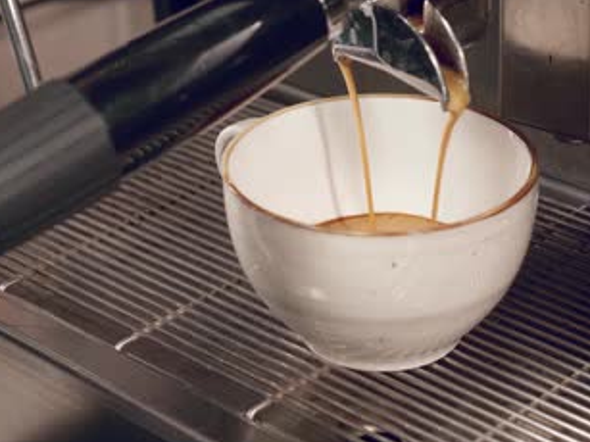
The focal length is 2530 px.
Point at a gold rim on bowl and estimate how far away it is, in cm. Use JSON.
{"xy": [352, 233], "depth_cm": 76.1}
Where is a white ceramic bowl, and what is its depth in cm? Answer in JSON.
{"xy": [377, 270], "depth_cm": 76.1}
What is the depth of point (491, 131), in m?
0.81
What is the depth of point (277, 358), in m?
0.82
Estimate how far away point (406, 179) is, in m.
0.85
